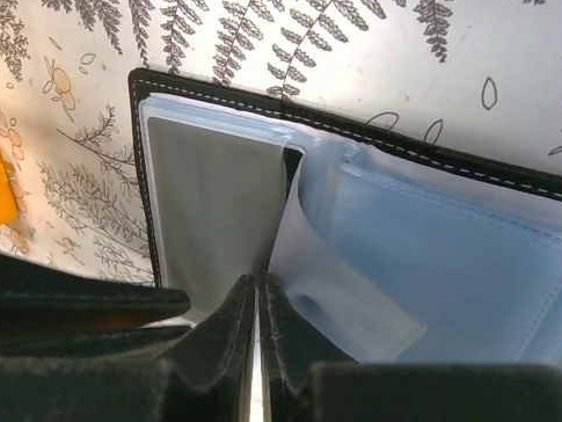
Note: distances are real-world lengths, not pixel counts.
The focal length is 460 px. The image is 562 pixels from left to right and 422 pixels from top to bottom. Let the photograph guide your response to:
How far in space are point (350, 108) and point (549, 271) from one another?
0.191ft

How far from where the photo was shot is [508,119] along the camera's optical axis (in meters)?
0.097

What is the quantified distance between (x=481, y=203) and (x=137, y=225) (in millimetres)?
137

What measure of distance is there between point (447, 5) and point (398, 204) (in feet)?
0.144

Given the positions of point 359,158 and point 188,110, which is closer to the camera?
point 359,158

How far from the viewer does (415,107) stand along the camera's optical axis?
107 millimetres

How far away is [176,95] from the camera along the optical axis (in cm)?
14.0

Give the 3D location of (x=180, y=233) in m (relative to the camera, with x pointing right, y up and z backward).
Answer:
(-0.037, -0.008, -0.164)

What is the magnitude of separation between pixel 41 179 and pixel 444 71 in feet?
0.639

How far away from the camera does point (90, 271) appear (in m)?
0.234

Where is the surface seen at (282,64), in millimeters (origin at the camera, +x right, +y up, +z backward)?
(0, 38, -120)

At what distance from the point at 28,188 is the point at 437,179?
8.21 inches

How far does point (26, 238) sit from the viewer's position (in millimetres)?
260

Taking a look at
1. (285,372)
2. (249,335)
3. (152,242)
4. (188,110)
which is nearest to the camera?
(285,372)

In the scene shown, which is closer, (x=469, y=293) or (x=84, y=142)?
(x=469, y=293)

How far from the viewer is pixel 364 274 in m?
0.123

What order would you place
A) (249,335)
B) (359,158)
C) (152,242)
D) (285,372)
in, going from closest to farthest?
1. (285,372)
2. (249,335)
3. (359,158)
4. (152,242)

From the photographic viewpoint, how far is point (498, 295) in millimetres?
107

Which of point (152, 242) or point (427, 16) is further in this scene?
point (152, 242)

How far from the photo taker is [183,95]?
13.8 cm

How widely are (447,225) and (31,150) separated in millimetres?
191

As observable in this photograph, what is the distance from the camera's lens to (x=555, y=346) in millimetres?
105

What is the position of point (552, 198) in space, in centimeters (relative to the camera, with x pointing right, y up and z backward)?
(5.6, 0.2, -9.6)
